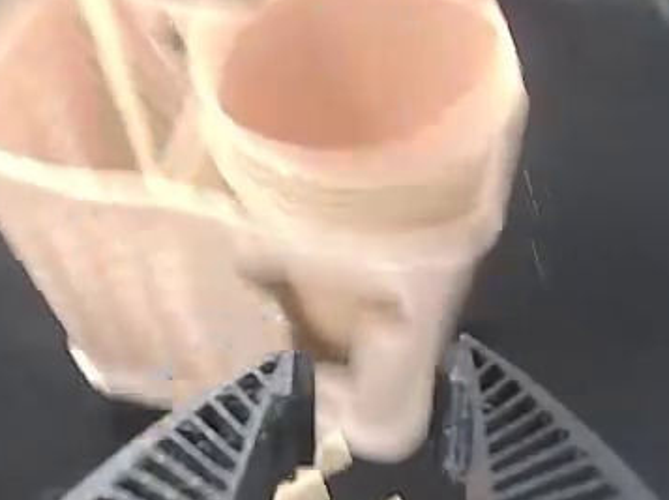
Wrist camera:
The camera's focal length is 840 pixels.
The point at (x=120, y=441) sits 12.9 in from the camera.
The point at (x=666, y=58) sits 16.7 in from the camera.
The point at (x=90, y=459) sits 12.7 in from the camera.
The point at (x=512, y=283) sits 14.1 in from the camera.
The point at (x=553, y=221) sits 14.8 in from the camera.
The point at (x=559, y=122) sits 15.9 in from the camera.
